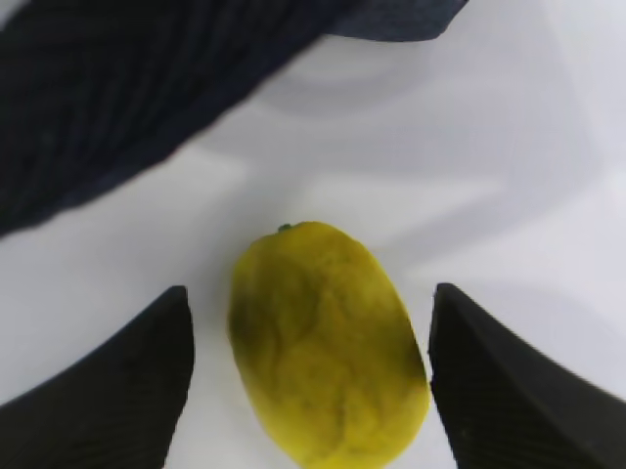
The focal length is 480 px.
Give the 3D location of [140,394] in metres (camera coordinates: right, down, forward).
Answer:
(-0.031, 0.032, 0.086)

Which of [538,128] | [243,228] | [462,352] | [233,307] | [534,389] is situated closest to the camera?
[534,389]

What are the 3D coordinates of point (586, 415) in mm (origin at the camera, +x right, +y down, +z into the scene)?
(38, 28, 67)

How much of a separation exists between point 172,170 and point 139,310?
0.150 ft

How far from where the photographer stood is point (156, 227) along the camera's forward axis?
0.15 metres

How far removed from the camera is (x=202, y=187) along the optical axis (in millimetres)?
160

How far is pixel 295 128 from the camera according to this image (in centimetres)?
17.3

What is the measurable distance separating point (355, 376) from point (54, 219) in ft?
0.33

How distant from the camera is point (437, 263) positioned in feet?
0.61

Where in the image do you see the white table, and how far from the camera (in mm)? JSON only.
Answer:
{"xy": [510, 176], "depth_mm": 200}

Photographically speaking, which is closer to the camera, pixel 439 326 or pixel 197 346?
pixel 439 326

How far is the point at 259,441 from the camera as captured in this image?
0.514ft

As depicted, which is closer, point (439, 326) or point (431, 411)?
point (439, 326)

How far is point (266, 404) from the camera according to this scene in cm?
11.6

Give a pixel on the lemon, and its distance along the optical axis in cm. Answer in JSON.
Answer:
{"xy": [328, 347], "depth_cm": 11.3}

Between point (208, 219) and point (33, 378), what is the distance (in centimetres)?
6.8

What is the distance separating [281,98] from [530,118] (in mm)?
110

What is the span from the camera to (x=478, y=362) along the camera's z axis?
91mm

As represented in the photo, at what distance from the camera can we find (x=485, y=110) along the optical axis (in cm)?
20.0
